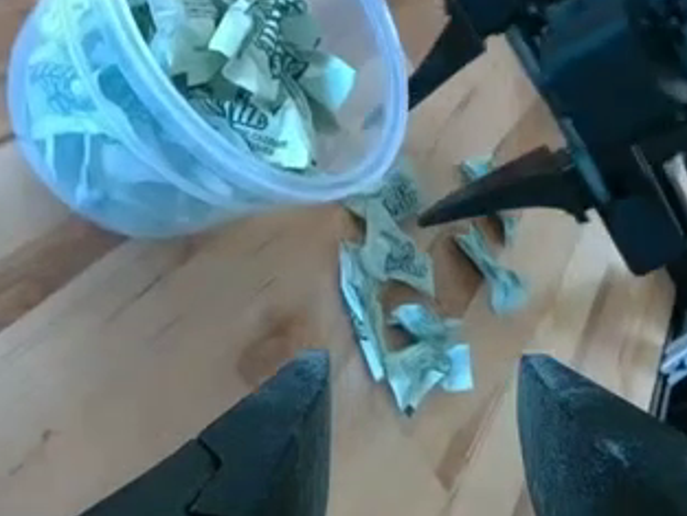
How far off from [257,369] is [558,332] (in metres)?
0.239

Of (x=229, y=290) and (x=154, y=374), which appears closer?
(x=154, y=374)

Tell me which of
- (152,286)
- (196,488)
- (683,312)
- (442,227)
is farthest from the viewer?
(683,312)

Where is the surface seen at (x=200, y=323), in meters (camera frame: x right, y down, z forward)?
(-0.050, 0.023, 0.254)

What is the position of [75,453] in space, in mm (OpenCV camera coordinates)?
(-78, 57, 210)

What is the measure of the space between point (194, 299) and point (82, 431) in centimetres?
6.1

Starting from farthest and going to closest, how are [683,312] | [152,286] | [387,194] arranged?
[683,312] > [387,194] > [152,286]

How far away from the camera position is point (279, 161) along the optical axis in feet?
0.641

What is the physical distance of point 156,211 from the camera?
209mm

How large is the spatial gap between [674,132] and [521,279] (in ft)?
0.524

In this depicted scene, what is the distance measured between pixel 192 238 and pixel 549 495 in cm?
18.9

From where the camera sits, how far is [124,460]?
0.220 metres

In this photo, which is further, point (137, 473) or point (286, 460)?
point (137, 473)

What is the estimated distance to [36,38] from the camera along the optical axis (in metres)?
0.209

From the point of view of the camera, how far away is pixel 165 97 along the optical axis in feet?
0.536

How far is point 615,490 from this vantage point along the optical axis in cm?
7.7

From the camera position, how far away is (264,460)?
0.072 m

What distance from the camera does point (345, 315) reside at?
30.8cm

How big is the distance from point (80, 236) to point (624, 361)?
0.395 m

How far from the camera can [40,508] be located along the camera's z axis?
199 millimetres

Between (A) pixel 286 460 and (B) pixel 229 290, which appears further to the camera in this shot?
(B) pixel 229 290

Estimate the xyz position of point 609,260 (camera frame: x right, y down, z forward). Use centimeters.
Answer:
(19.8, 0.2, 52.2)

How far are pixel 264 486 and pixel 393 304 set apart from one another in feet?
0.867
